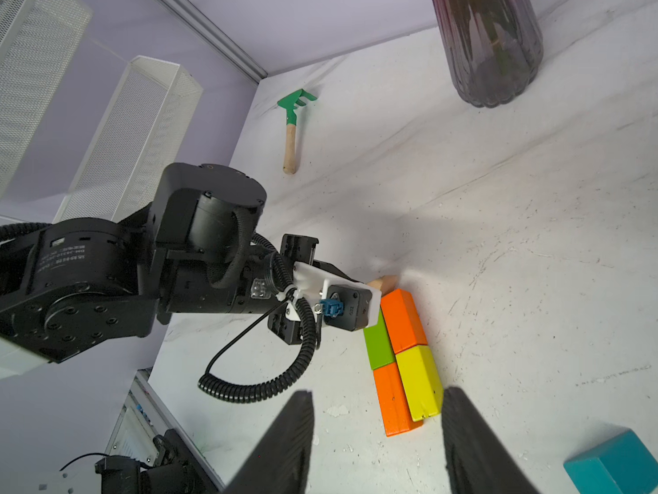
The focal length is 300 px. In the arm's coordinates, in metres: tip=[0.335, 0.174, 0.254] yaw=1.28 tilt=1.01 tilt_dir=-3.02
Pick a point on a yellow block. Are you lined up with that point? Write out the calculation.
Yellow block: pixel (416, 364)
Where the gripper would land if lowered vertically: (513, 389)
Error right in the picture ≈ -0.084 m
Error up in the picture ≈ 0.021 m
Picture right, in the arm's axes = (cos(yaw), sin(yaw)) = (cos(1.28), sin(1.28)) = (0.287, 0.958)
Picture up, in the arm's axes = (-sin(yaw), cos(yaw)) = (-0.958, 0.287)
Move = error right * picture right + error up * picture up = -0.084 * (0.287, 0.958) + 0.021 * (-0.958, 0.287) = (-0.044, -0.074) m
Target = tip + move = (0.335, 0.174) + (-0.044, -0.074) = (0.291, 0.100) m
Distance to move = sqrt((-0.044)^2 + (-0.074)^2) = 0.086 m
Lined up (within 0.02 m)? 0.086 >= 0.02, so no
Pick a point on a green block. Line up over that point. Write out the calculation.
Green block: pixel (380, 352)
Where the gripper would land if lowered vertically: (513, 389)
Error right in the picture ≈ -0.126 m
Error up in the picture ≈ 0.032 m
Picture right, in the arm's axes = (cos(yaw), sin(yaw)) = (cos(1.28), sin(1.28)) = (0.287, 0.958)
Picture up, in the arm's axes = (-sin(yaw), cos(yaw)) = (-0.958, 0.287)
Move = error right * picture right + error up * picture up = -0.126 * (0.287, 0.958) + 0.032 * (-0.958, 0.287) = (-0.067, -0.112) m
Target = tip + move = (0.335, 0.174) + (-0.067, -0.112) = (0.268, 0.062) m
Distance to move = sqrt((-0.067)^2 + (-0.112)^2) = 0.131 m
Lined up already (within 0.02 m)? 0.131 >= 0.02, so no
